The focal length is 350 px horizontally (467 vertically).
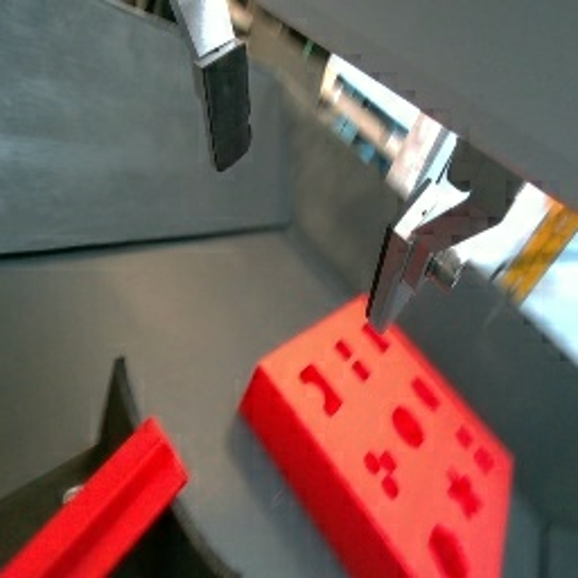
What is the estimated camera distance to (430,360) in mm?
521

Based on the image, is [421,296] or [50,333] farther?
[421,296]

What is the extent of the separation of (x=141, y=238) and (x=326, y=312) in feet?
0.87

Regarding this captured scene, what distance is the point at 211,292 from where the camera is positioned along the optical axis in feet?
1.38

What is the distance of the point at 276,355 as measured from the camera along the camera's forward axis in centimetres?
32.8

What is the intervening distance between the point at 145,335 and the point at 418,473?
0.27 m

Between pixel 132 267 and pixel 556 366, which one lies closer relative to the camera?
pixel 132 267

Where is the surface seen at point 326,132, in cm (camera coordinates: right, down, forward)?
(7.4, -20.0, 59.8)

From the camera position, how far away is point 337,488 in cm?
28.1

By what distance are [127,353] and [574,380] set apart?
0.52 metres

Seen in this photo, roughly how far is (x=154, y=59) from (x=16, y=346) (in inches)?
11.99

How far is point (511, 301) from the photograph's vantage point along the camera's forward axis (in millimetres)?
472

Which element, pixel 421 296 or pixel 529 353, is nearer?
pixel 529 353

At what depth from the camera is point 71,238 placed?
349 millimetres

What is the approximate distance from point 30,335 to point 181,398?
0.13 meters

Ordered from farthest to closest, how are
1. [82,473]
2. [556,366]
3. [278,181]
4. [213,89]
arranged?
1. [278,181]
2. [556,366]
3. [82,473]
4. [213,89]

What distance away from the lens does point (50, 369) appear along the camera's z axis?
272 millimetres

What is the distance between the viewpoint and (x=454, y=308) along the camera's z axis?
50.6cm

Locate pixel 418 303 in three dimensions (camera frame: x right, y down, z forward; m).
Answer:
(0.206, 0.017, 0.530)

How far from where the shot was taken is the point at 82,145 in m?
0.36

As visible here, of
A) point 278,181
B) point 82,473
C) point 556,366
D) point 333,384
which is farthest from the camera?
point 278,181

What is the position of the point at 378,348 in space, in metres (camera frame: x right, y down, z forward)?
(0.115, 0.054, 0.423)

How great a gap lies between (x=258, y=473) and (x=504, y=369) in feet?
1.20
